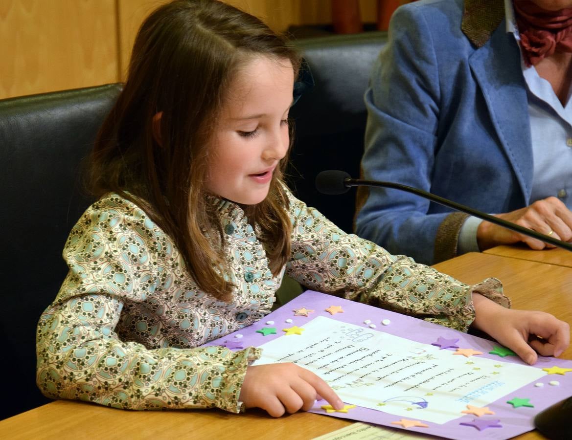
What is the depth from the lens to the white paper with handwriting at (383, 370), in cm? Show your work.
Opposite edges: (255, 363), (546, 374)
True size across the line of sight ~ 34.5 cm
Apparent size = sqrt((546 - 255)**2 + (374 - 363)**2) = 291 px
Focal length ~ 1460 px
Depth = focal length * true size / apparent size = 1460 * 34.5 / 291 = 173.1 cm
